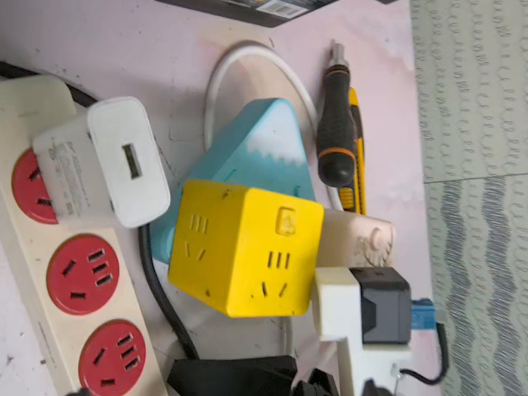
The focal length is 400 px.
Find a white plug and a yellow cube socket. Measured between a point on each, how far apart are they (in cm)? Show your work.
White plug: pixel (108, 160), depth ~ 15.0 cm
Yellow cube socket: pixel (244, 250), depth ~ 19.3 cm
Gap in the image plane ~ 6.5 cm
Depth gap = 19.3 - 15.0 = 4.3 cm
Distance = sqrt(gap in the image plane**2 + depth gap**2) = sqrt(6.5**2 + 4.3**2) = 7.8 cm
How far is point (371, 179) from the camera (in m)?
0.463
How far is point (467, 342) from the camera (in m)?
0.596
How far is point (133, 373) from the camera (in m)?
0.214
